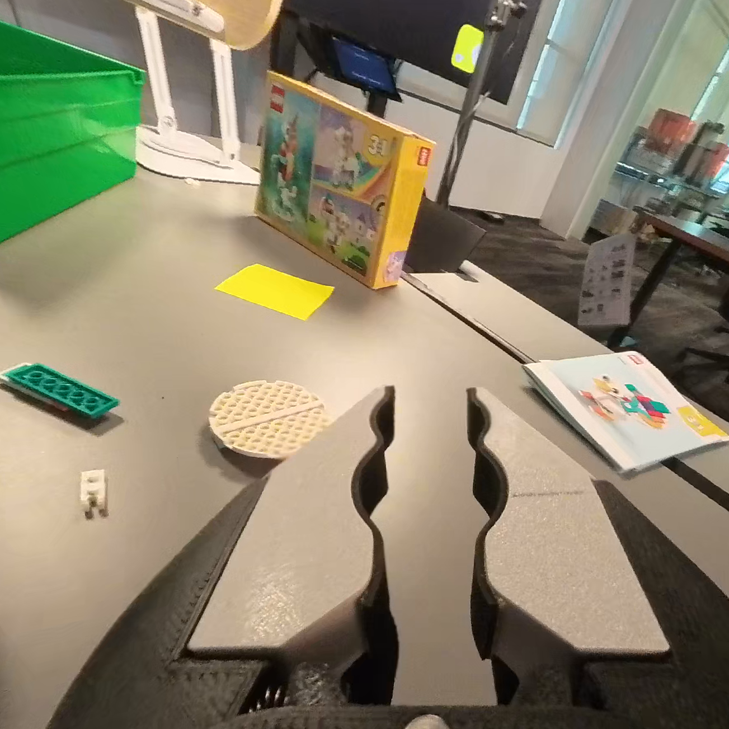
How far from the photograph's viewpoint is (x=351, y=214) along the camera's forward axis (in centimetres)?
48.6

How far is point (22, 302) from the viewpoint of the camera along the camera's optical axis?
329mm

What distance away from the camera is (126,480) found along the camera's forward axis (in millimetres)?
221

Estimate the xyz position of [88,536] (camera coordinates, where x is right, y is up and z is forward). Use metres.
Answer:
(-0.108, -0.071, 0.193)

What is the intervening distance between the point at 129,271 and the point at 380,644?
13.56 inches

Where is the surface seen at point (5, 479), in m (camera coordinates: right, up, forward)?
(-0.147, -0.051, 0.211)

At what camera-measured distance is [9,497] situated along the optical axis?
203mm

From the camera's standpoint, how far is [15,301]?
1.072 ft

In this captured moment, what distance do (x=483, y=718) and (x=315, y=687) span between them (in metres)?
0.022

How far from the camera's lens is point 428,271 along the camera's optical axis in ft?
1.996

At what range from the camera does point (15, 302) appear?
32.7 centimetres

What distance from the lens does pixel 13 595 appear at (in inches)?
6.62

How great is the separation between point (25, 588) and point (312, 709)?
0.559 feet

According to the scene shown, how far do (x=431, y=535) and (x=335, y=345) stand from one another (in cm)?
19.1

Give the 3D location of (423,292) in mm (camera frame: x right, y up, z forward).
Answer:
(74, 78, 526)

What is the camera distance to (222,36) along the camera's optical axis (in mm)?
596
